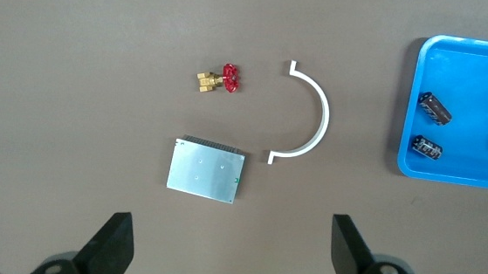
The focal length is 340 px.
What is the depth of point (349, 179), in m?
0.660
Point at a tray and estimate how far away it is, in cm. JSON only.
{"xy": [470, 74], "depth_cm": 62.0}
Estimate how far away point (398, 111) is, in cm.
63.7
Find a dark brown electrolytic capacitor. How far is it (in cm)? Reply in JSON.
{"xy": [434, 107], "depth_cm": 60.4}
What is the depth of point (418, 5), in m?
0.607
